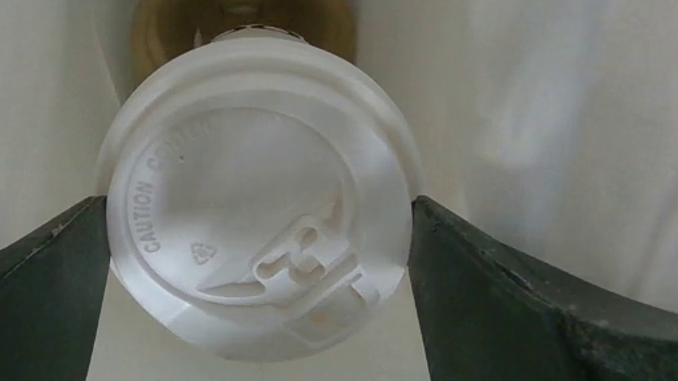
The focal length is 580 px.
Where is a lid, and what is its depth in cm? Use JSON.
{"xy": [258, 174], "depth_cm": 14.2}
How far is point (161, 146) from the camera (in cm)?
14.0
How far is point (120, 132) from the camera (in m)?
0.142
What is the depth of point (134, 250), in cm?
14.7
